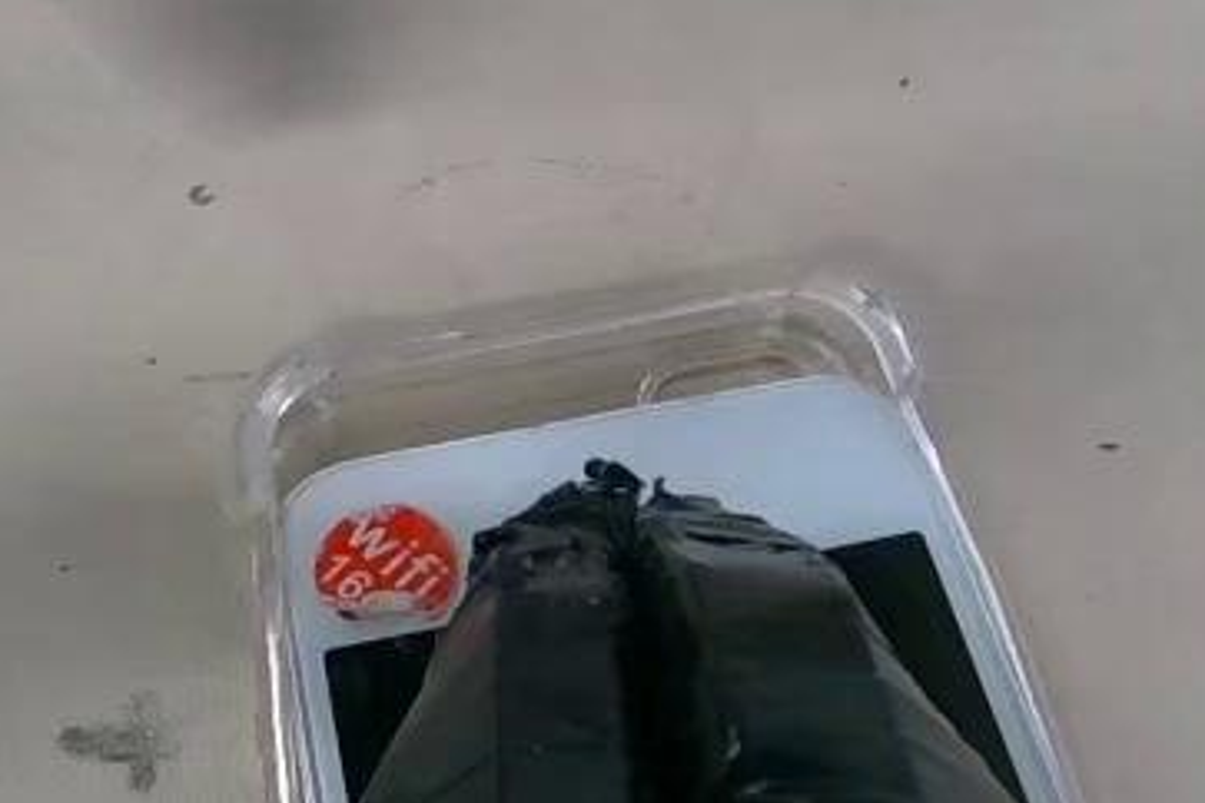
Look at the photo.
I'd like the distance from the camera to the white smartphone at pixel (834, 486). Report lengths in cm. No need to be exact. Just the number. 11
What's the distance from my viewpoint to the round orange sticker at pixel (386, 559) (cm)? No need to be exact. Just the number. 10
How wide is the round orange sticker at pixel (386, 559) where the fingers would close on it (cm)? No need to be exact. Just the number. 1
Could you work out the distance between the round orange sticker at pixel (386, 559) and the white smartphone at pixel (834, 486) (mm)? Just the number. 37
